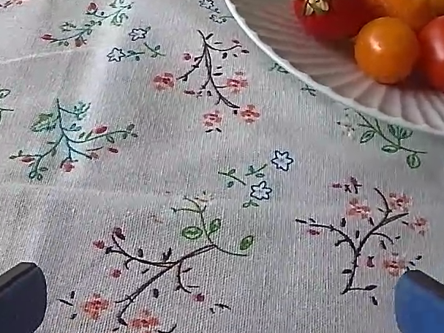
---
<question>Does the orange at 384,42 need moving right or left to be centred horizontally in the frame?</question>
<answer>left</answer>
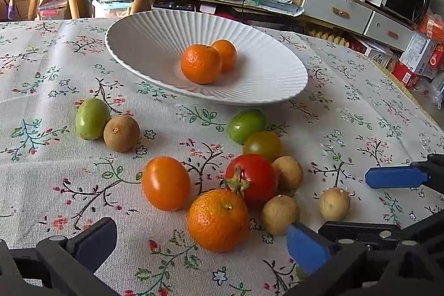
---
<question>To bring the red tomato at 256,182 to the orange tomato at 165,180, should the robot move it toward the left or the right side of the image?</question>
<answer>left</answer>
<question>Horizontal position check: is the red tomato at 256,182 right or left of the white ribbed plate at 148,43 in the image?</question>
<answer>right</answer>
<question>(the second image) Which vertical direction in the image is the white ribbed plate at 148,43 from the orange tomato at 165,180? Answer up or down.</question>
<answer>up</answer>
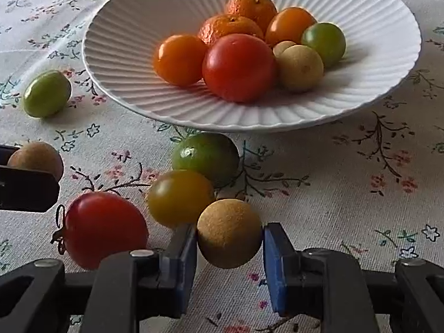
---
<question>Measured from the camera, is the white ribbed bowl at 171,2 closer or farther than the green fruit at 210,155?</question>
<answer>farther</answer>
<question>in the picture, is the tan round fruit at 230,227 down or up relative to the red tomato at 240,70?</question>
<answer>down</answer>
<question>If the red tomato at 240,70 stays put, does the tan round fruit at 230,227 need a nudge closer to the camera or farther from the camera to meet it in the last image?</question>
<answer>farther</answer>
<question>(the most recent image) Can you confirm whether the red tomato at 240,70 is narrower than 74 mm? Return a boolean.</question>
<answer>true</answer>
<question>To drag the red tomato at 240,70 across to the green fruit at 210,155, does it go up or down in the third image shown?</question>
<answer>down</answer>
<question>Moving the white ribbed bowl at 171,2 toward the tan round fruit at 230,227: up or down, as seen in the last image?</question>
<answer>down</answer>
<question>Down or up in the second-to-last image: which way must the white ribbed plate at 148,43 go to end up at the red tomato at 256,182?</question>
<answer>down</answer>
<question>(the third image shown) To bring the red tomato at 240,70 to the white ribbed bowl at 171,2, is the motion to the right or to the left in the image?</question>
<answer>left</answer>
